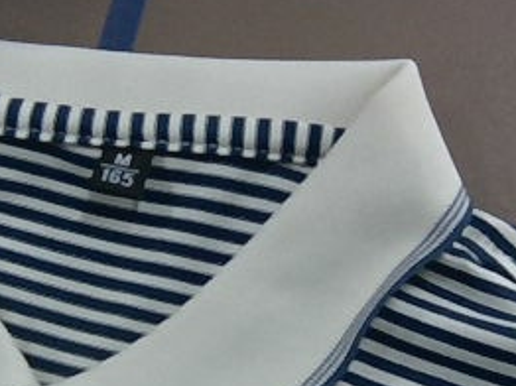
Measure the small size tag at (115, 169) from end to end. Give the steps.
True size ≈ 1.4 cm
Opposite edges: (95, 164), (147, 177)
Size in pixels = sqrt((147 - 95)^2 + (177 - 164)^2) = 54 px
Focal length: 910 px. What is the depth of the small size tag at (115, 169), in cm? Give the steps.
Depth = focal length * true size / size in pixels = 910 * 1.4 / 54 = 23.6 cm
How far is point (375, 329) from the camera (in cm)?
22.6
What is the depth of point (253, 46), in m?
0.253
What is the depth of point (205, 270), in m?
0.237
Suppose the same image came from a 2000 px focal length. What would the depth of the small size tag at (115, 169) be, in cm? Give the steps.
Depth = focal length * true size / size in pixels = 2000 * 1.4 / 54 = 51.9 cm
